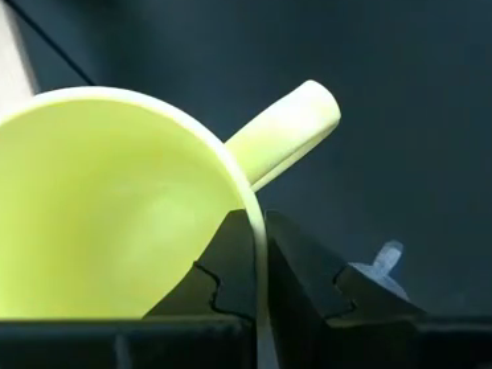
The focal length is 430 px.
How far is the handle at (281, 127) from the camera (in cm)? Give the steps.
Actual size ~ 1.5 cm
Edges: (266, 108), (303, 155)
Apparent size = sqrt((303 - 266)**2 + (155 - 108)**2) = 60 px
Depth = focal length * actual size / apparent size = 430 * 1.5 / 60 = 10.8 cm
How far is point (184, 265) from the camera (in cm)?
14.7
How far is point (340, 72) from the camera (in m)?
0.391
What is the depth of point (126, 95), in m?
0.100
